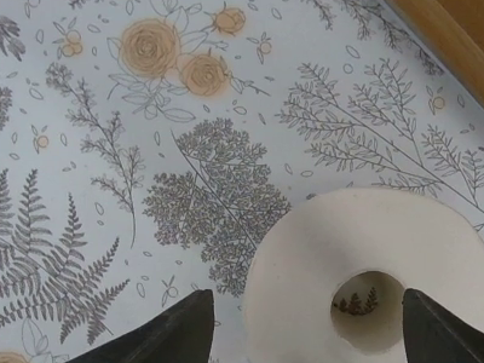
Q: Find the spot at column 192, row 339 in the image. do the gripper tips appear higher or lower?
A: higher
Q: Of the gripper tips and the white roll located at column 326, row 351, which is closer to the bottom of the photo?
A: the white roll located at column 326, row 351
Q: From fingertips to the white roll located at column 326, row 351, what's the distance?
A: 5.5 centimetres
